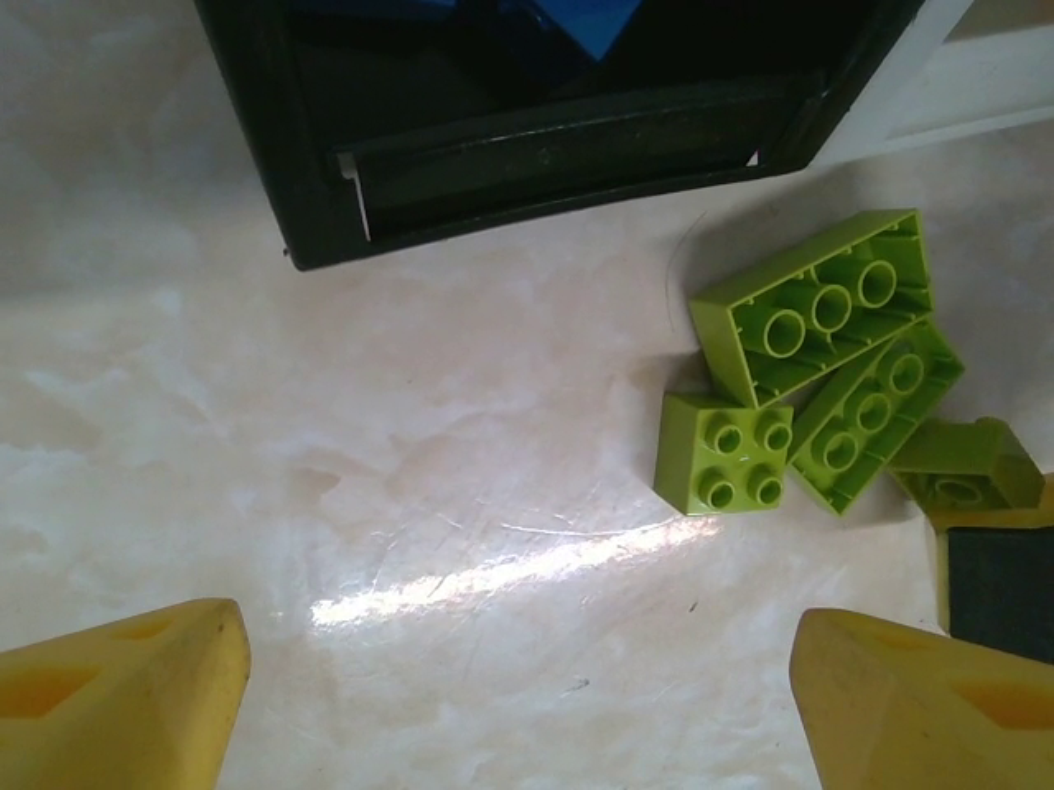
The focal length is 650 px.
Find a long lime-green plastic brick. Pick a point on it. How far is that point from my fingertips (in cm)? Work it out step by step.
Where the fingertips would meet: at (521, 636), depth ≈ 9.4 cm
Long lime-green plastic brick: at (835, 295), depth ≈ 17.8 cm
Forward = object depth - fingertip depth = 17.8 - 9.4 = 8.4 cm
Right of the fingertips ≈ 8.8 cm
Down from the fingertips ≈ -6.3 cm
Total distance = √(forward² + right² + down²) = √(8.4² + 8.8² + (-6.3)²) = 13.7 cm
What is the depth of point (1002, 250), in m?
0.217
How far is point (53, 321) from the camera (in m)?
0.143
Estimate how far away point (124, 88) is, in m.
0.137
